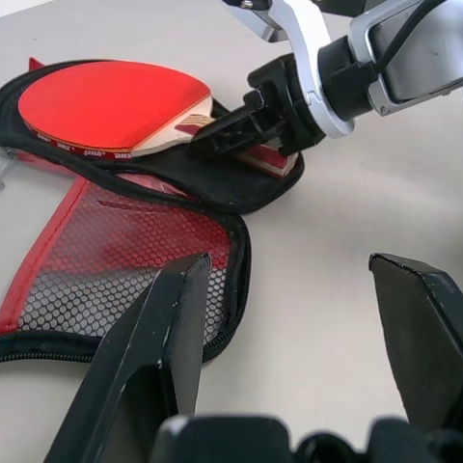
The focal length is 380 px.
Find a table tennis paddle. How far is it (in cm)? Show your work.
Pixel: (94, 116)
Edges: (19, 110), (210, 110)
Size in pixels = 210 − 19 = 191 px
Real size ≈ 15.6 cm
Distance from the camera = focal length × real size ÷ size in pixels = 380 × 15.6 ÷ 191 = 31.0 cm
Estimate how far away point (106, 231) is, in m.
0.230
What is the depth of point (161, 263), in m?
0.220
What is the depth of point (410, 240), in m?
0.260
